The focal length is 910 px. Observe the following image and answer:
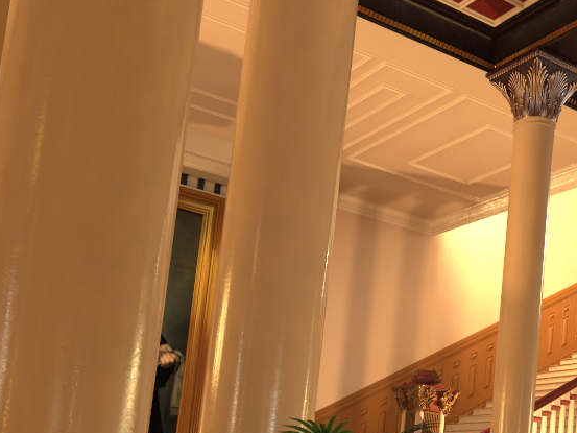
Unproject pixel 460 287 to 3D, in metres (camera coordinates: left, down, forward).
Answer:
(-2.64, 1.07, 13.83)

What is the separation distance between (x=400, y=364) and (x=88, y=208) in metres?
11.7

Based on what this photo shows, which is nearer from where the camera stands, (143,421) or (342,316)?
(143,421)

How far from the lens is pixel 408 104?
10.2 metres

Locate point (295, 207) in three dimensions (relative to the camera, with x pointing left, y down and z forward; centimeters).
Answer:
(-2, -2, 278)

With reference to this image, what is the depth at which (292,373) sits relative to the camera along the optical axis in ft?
8.68

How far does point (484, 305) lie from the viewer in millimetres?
13987

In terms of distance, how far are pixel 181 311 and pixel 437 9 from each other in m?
4.99

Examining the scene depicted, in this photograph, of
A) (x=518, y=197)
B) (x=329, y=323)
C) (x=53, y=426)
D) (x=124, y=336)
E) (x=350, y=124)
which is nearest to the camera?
(x=53, y=426)

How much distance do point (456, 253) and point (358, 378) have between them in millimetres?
2679

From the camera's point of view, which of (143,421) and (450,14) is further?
(450,14)

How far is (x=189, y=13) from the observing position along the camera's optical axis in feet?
5.98

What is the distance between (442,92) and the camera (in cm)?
981

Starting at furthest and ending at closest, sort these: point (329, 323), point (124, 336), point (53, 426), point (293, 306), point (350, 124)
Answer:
point (329, 323)
point (350, 124)
point (293, 306)
point (124, 336)
point (53, 426)

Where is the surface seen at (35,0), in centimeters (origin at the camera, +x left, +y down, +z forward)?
(44, -37, 172)

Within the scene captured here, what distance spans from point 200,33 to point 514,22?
3016 millimetres

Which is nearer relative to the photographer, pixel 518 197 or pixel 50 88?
pixel 50 88

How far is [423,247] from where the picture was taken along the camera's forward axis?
13633 mm

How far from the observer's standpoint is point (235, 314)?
270 centimetres

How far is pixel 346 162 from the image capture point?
11.9 m

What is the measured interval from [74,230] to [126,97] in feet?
0.84

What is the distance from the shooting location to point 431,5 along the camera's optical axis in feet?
26.3

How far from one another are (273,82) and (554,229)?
510 inches
